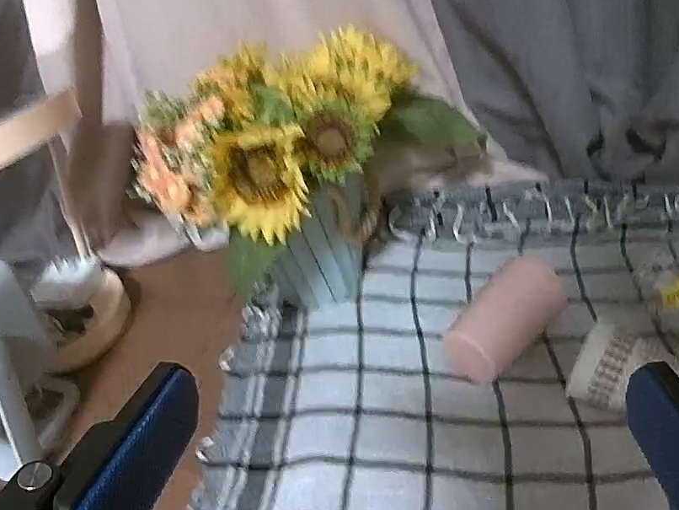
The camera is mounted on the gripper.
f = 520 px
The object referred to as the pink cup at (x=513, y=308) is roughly 12.7 cm long.
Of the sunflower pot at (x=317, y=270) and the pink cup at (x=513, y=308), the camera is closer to the pink cup.
